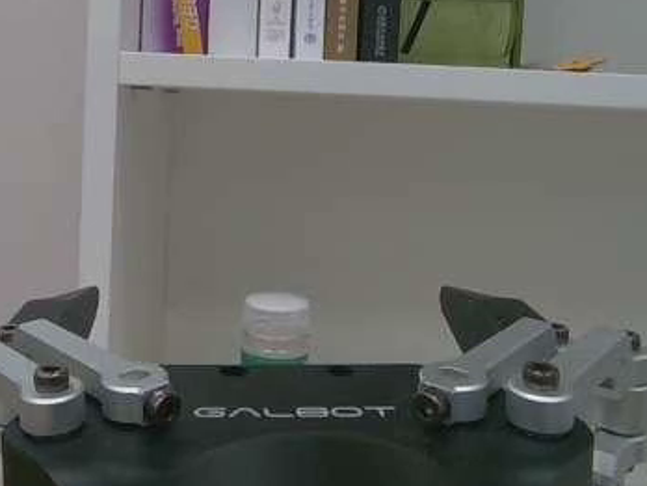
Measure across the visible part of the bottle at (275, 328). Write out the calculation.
Real size: about 3.9 cm
Edge pixels: (242, 328), (309, 328)
Size in pixels = 309 - 242 = 67 px
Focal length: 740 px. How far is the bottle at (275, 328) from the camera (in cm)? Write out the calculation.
Distance = focal length * real size / size in pixels = 740 * 3.9 / 67 = 43.1 cm
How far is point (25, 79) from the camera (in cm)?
65.4
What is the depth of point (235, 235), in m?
0.642
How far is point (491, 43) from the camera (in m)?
0.500
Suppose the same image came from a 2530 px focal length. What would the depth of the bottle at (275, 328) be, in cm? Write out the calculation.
Distance = focal length * real size / size in pixels = 2530 * 3.9 / 67 = 147.3 cm
